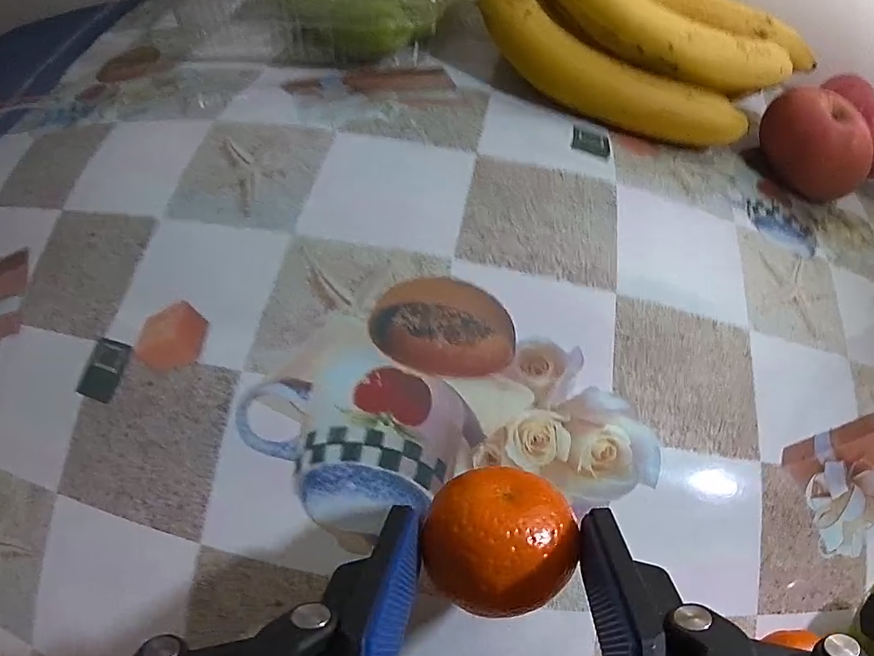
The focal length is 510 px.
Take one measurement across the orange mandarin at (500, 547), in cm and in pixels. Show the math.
Real size ≈ 3.7 cm
Edges: (500, 466), (500, 618)
Size in pixels = 618 − 466 = 152 px
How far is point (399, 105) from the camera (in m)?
0.230
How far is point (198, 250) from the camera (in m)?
0.181
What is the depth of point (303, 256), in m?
0.188
